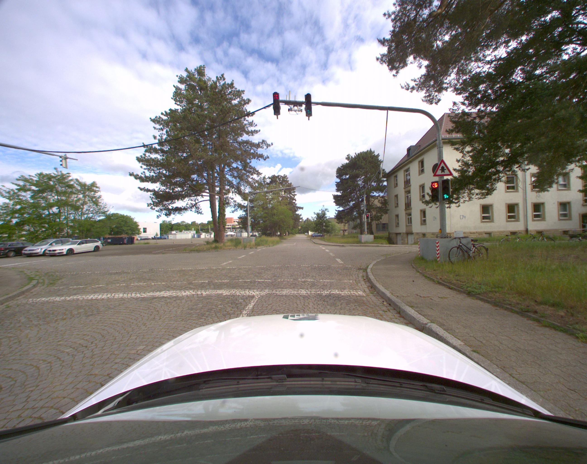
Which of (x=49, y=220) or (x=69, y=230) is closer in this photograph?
(x=49, y=220)

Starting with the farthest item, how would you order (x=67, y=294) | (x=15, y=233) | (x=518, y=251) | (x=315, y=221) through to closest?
(x=315, y=221) > (x=15, y=233) > (x=518, y=251) > (x=67, y=294)

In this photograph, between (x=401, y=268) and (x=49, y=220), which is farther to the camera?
(x=49, y=220)

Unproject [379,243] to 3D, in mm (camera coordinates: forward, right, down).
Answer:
(24696, 9177, 1410)

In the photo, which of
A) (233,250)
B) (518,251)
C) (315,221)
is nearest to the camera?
(518,251)

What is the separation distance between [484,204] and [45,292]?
36.3 meters

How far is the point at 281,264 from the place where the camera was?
10417 millimetres

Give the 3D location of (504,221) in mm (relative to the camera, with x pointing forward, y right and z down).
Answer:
(25983, 24509, -1117)

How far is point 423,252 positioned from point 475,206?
23.0 m

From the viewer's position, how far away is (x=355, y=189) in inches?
1763

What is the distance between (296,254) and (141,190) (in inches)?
632

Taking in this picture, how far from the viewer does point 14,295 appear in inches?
245

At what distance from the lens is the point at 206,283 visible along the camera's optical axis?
279 inches

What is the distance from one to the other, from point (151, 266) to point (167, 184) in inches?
593

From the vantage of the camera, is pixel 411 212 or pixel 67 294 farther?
pixel 411 212

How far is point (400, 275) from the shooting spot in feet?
23.2

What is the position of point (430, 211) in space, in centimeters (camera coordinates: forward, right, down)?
(2856, 1731, -248)

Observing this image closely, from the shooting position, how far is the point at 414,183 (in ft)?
107

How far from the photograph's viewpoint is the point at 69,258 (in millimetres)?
18869

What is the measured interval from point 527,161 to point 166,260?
17.9m

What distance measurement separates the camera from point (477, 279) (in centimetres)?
540

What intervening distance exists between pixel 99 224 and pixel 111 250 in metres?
11.1

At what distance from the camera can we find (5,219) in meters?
24.9
